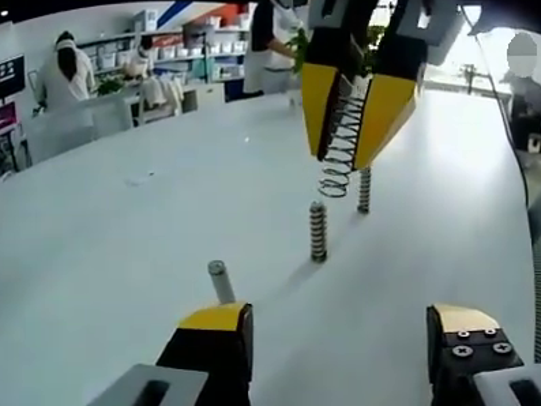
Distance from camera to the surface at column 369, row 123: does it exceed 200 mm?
no
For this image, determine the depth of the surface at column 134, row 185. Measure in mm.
475 mm
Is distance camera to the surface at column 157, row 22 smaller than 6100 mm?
yes
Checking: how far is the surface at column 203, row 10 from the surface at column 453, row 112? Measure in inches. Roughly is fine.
170 in
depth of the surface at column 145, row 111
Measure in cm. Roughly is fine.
227 cm
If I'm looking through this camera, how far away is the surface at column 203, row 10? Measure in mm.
3741 mm
